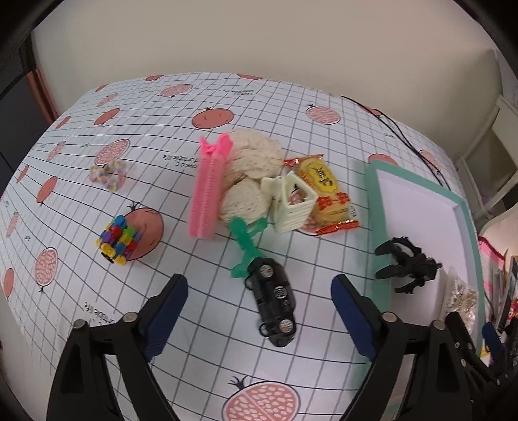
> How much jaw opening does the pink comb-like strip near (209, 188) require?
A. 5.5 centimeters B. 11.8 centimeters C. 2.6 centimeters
C.
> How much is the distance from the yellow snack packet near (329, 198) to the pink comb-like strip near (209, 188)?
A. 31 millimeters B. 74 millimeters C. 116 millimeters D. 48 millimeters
C.
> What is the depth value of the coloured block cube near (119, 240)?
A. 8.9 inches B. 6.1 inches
B.
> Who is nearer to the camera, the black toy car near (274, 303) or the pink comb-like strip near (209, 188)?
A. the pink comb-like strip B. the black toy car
B.
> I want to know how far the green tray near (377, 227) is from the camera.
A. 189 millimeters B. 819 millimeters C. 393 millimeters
A.
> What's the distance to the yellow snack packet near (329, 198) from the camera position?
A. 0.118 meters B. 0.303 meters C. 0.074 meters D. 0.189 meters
D.
